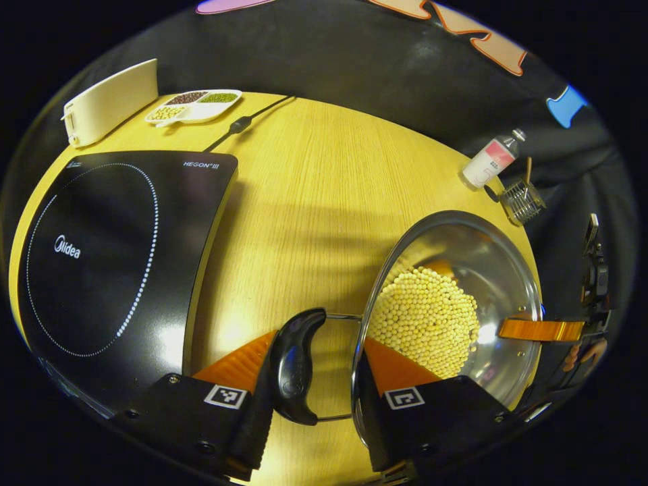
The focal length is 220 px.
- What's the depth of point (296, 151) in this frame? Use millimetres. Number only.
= 264
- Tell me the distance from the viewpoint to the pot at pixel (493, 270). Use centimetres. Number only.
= 20
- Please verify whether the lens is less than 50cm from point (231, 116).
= yes
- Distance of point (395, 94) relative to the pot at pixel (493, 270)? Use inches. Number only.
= 16
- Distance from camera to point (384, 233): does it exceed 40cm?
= no
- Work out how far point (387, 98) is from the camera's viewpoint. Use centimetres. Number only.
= 34
